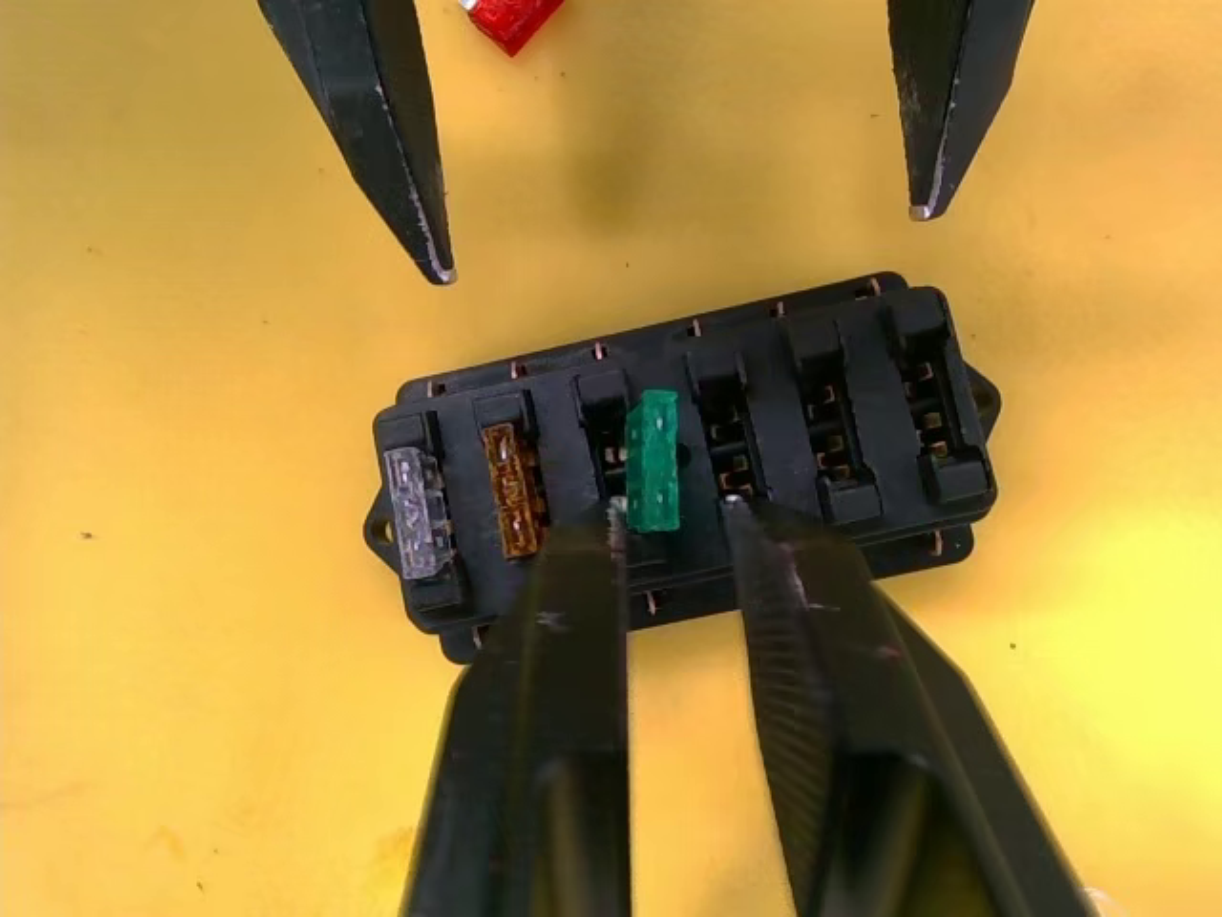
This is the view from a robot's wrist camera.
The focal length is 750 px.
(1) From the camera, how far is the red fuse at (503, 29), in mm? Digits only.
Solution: 144
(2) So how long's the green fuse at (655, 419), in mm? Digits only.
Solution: 21
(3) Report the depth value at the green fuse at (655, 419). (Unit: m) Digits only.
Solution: 0.111
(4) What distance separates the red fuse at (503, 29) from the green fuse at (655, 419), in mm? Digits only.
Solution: 89
